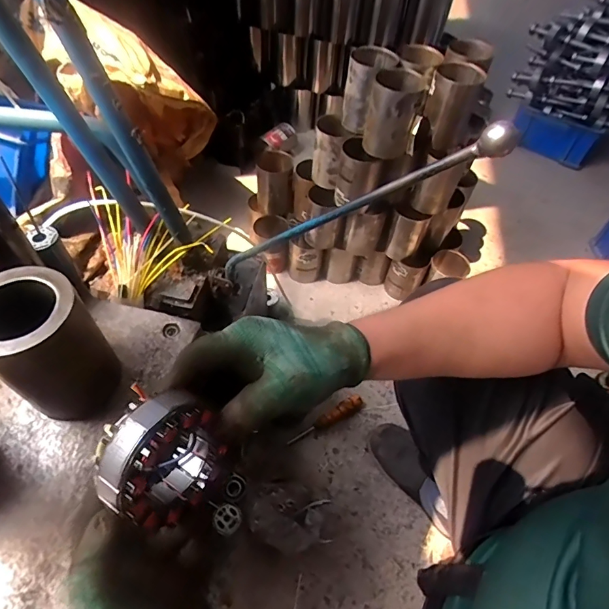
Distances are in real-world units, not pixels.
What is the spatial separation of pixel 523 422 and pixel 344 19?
1.330 meters

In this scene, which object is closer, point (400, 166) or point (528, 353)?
point (528, 353)

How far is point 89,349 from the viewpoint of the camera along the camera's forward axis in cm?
39.9

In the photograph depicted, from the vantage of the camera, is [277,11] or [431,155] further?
[277,11]

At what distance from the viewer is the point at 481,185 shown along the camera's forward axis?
4.178 ft

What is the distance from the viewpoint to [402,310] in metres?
0.378

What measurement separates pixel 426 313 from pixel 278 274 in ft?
2.569

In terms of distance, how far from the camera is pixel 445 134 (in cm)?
80.0

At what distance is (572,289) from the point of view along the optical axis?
365 millimetres

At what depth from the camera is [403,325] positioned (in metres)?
0.357

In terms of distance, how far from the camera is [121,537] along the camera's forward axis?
0.245 metres

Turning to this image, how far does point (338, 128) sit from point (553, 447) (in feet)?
2.331

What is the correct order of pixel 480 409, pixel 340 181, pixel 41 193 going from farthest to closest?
pixel 340 181 → pixel 41 193 → pixel 480 409

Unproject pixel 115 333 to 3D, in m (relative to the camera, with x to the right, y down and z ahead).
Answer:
(-0.218, 0.034, 0.479)

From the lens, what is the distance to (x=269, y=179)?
0.996 meters

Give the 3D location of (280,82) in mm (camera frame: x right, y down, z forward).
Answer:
(-83, -777, 1445)

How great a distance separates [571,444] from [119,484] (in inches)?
16.53

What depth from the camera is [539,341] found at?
376 mm

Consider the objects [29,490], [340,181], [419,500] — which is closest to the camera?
[29,490]

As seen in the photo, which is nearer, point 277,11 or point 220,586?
point 220,586

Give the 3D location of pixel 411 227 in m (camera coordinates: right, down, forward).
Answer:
(0.235, -0.170, 0.910)

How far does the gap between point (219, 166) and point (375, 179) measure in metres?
0.756

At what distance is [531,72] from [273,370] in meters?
1.565
